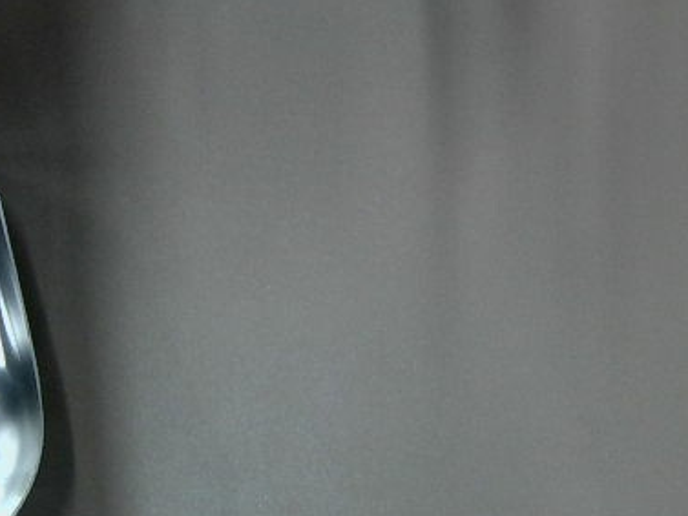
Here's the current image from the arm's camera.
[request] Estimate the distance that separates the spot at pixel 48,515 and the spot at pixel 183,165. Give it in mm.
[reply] 153 millimetres
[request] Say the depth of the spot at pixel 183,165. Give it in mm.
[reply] 329 millimetres
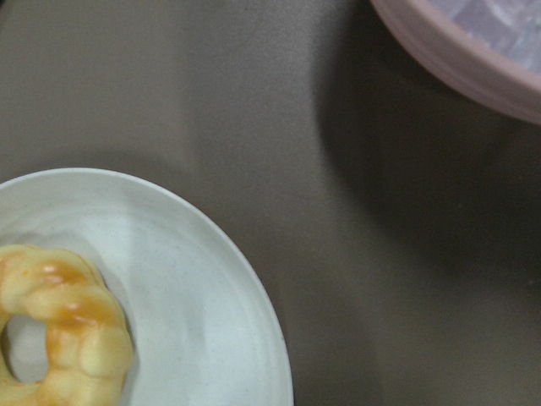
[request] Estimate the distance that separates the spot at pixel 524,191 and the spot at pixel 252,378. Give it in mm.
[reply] 152 millimetres
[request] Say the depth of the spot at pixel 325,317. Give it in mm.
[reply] 187 millimetres
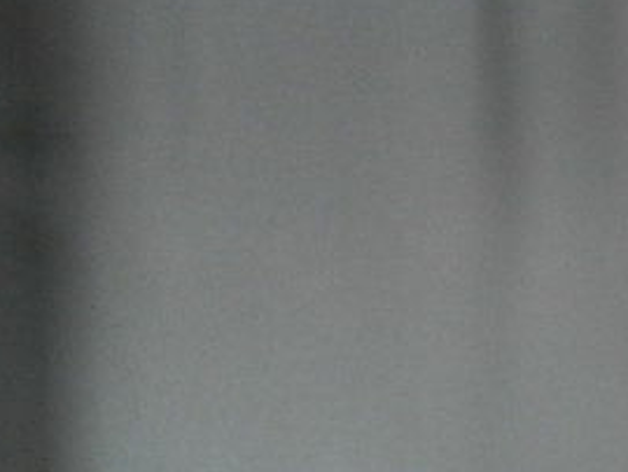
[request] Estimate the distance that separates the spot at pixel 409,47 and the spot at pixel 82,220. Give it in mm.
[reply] 111 millimetres
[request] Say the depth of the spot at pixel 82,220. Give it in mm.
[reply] 325 millimetres
